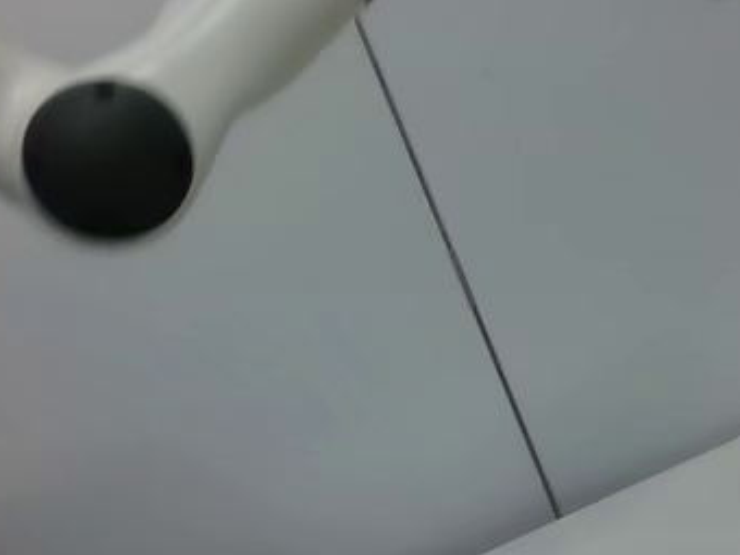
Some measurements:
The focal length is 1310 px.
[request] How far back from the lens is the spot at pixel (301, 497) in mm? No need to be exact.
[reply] 946
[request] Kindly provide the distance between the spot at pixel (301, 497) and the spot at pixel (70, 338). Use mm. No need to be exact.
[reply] 194
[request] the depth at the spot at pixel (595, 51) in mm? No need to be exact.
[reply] 940
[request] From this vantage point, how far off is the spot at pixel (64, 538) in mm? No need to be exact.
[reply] 935
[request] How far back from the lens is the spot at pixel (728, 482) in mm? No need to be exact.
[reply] 894
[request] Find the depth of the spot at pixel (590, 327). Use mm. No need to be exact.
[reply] 957
